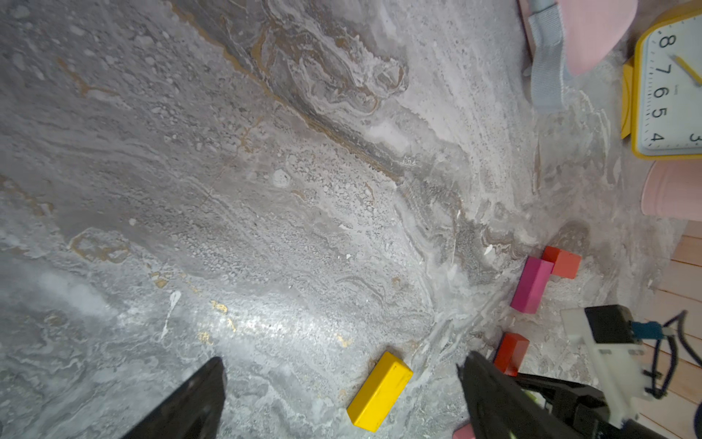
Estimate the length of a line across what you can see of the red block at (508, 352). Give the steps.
Actual span ~ 3.0 cm
Edge pixels: (498, 348), (523, 358)
Span in the image = sqrt((523 - 498)**2 + (358 - 348)**2) = 27 px
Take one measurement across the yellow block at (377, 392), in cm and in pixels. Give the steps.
Actual span ~ 3.2 cm
Edge pixels: (363, 383), (394, 403)
Span in the image = sqrt((394 - 363)**2 + (403 - 383)**2) = 37 px
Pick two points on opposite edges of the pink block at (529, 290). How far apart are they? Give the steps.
Actual span ~ 5.9 cm
Edge pixels: (522, 312), (541, 259)
Span in the image = sqrt((541 - 522)**2 + (312 - 259)**2) = 56 px
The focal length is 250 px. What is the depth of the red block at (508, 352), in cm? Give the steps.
Distance = focal length * actual span / span in the image = 250 * 3.0 / 27 = 27.8 cm
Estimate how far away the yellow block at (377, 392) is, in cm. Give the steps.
Distance = focal length * actual span / span in the image = 250 * 3.2 / 37 = 21.6 cm
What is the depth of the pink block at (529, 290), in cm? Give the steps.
Distance = focal length * actual span / span in the image = 250 * 5.9 / 56 = 26.3 cm
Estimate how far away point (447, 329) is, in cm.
24.7
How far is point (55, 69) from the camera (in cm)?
10.1
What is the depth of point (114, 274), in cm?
12.4
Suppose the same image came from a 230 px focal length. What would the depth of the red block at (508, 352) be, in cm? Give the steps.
Distance = focal length * actual span / span in the image = 230 * 3.0 / 27 = 25.6 cm
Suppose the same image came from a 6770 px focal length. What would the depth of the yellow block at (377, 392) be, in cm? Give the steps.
Distance = focal length * actual span / span in the image = 6770 * 3.2 / 37 = 585.5 cm
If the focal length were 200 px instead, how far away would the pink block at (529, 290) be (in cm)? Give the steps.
Distance = focal length * actual span / span in the image = 200 * 5.9 / 56 = 21.1 cm
